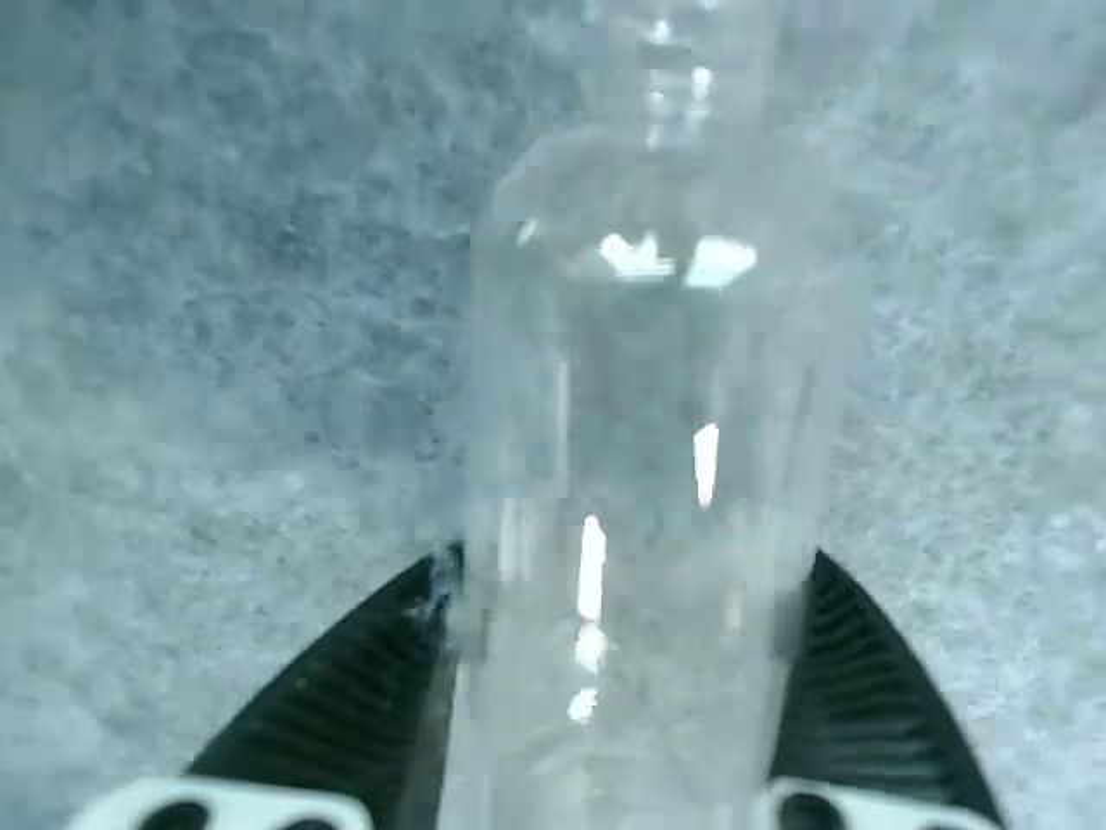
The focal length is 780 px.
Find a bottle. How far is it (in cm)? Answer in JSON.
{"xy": [666, 303], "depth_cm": 10.6}
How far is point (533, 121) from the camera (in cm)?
10.6
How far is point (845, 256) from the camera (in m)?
0.112
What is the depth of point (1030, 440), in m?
0.123
